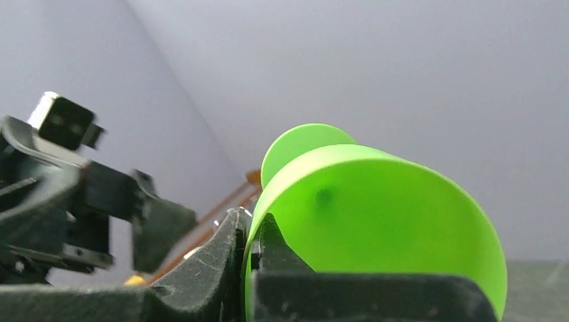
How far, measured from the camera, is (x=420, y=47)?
1.957 feet

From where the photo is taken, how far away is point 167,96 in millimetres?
939

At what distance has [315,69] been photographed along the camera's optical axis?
72.5 cm

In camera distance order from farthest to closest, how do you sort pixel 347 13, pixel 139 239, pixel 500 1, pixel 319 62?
pixel 319 62
pixel 347 13
pixel 500 1
pixel 139 239

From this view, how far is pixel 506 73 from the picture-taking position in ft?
1.796

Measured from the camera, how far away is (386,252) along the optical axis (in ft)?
0.538

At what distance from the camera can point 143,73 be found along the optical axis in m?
0.910

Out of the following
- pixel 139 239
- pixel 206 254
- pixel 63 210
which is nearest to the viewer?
pixel 206 254

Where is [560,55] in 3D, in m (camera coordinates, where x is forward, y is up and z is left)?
(0.501, 0.131, -0.342)

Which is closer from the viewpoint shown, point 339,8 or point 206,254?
point 206,254

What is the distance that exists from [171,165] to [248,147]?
0.190 metres

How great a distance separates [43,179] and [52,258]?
0.193ft

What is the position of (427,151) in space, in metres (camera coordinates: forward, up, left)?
(0.677, 0.016, -0.243)

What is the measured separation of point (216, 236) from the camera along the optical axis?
0.115m

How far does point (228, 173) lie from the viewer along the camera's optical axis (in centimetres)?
100.7

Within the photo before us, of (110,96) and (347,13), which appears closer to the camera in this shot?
(347,13)

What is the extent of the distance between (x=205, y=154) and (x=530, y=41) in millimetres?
701

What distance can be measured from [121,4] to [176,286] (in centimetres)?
98.6

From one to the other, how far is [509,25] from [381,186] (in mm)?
470

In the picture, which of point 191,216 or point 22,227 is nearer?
point 22,227

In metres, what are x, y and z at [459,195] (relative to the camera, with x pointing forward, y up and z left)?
(0.133, -0.012, -0.059)

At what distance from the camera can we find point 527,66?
20.76 inches

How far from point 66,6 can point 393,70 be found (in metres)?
0.689
